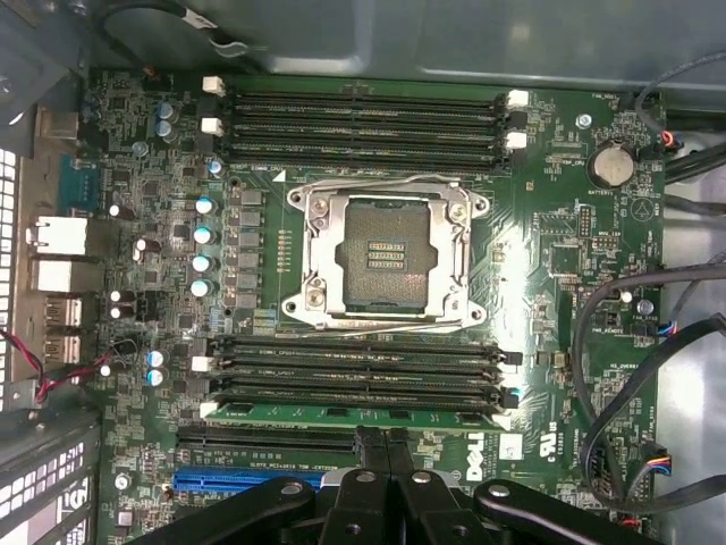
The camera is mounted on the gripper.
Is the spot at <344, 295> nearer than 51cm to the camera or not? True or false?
True

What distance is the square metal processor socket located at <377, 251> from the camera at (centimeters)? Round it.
Roughly 23cm from the viewpoint.

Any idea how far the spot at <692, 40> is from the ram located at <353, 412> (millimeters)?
Just about 218mm.

